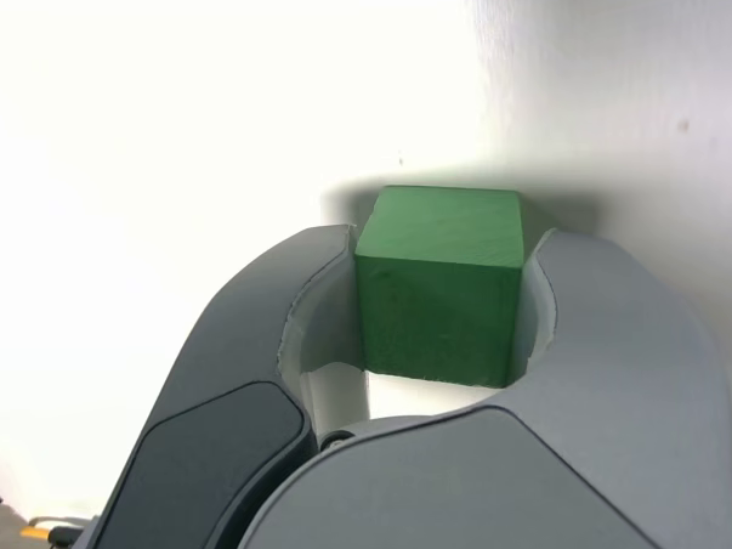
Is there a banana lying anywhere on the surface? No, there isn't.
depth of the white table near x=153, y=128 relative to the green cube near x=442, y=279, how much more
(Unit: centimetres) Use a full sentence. With the green cube near x=442, y=279 set to zero depth, the white table near x=153, y=128 sits at 4.8 cm.
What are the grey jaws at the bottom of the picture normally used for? They are used for gripping and picking up objects.
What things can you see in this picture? I can see a green cube, a grey gripper, a pale surface, and something partly orange and black in the bottom left corner.
